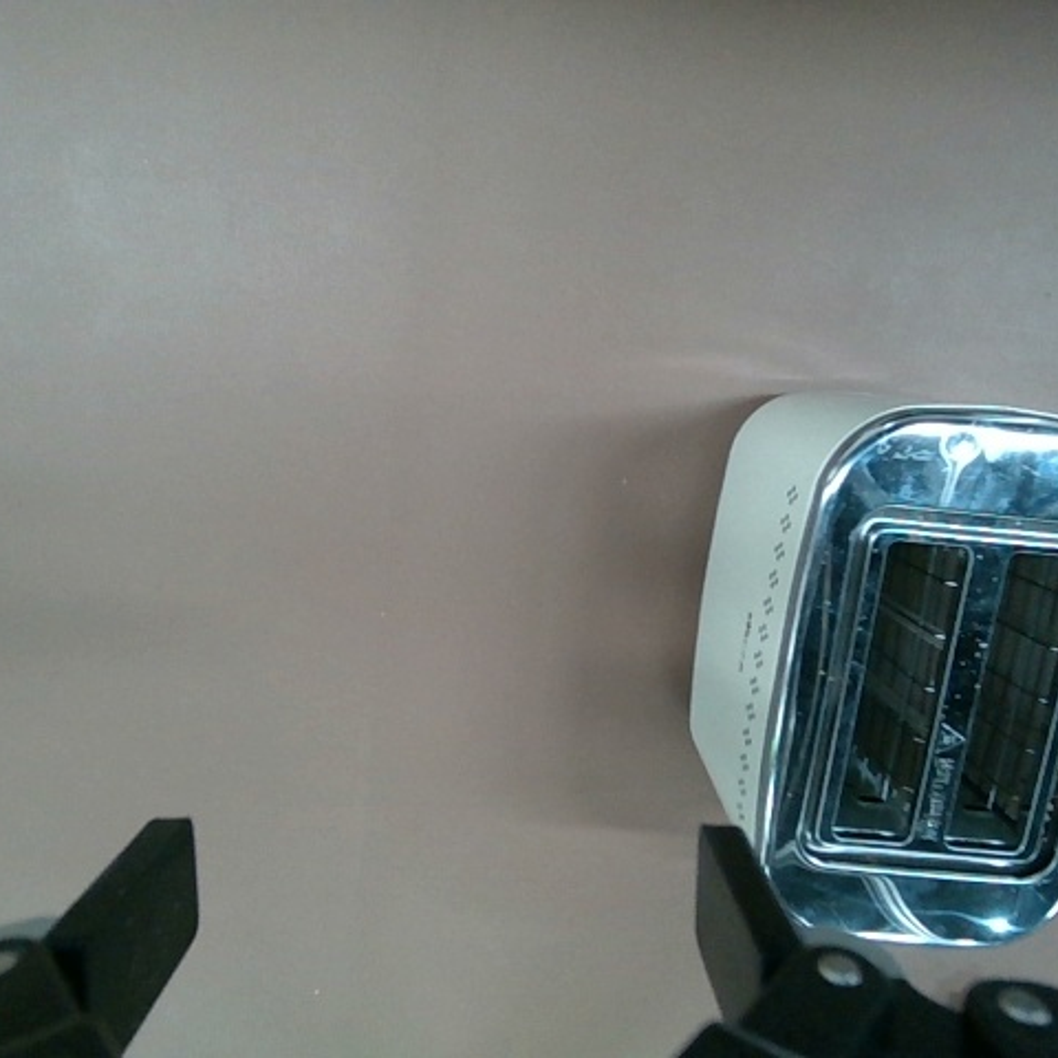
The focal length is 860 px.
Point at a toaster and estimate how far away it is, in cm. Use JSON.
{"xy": [933, 571], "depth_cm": 36.7}
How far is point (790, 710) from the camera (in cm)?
37.4
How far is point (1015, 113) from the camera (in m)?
0.486
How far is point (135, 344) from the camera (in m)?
0.516
